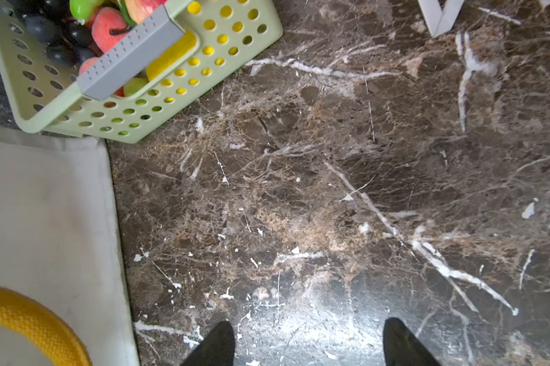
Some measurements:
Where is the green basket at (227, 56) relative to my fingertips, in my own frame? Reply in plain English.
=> Estimate: 6.7 centimeters left, 10.3 centimeters up and 16.4 centimeters forward.
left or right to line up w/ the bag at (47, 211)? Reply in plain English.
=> Pretty sure it's left.
